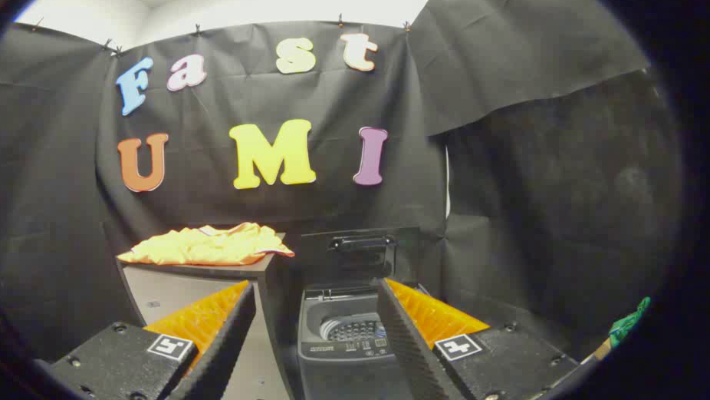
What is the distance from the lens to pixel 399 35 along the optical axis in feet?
3.545

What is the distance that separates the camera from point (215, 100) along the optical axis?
903mm

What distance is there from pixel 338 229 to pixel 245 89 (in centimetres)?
86.4

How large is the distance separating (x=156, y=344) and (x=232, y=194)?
3.397ft

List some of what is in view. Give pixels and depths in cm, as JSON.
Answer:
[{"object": "yellow clothes", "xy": [206, 246], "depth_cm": 46.8}, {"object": "open washing machine", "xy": [352, 361], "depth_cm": 43.7}, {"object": "tabletop", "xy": [252, 268], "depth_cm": 42.8}]

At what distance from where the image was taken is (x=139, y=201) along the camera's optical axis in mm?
860

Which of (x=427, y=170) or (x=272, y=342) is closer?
(x=272, y=342)

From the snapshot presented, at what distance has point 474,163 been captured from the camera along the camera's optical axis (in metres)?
0.950

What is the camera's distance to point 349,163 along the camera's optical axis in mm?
1093

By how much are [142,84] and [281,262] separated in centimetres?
126.0

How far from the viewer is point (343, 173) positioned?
1092 mm

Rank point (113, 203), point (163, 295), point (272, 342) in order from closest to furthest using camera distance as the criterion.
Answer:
point (163, 295), point (272, 342), point (113, 203)

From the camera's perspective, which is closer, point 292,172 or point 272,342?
point 272,342

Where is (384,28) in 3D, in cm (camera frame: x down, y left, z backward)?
(-110.4, -21.6, -106.2)

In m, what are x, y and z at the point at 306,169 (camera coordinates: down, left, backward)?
(-0.151, 0.208, -1.042)

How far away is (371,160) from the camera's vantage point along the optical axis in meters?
1.115

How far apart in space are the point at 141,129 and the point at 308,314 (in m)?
1.210

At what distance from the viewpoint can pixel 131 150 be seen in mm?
819
